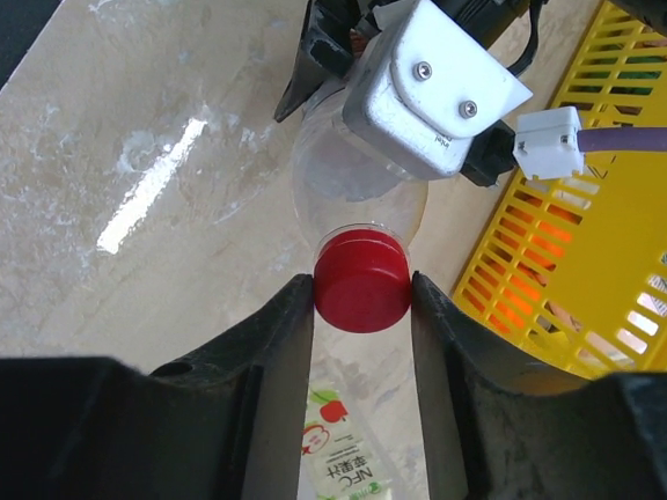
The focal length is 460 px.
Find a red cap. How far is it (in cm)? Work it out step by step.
Location: (360, 280)
Opposite edges: (361, 227), (361, 332)
Span in the image = 332 - 227 = 105 px
Actual span ≈ 3.4 cm
Distance = focal length * actual span / span in the image = 460 * 3.4 / 105 = 14.9 cm
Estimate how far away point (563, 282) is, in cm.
39.2
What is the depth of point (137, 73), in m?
0.303
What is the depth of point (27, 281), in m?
0.316
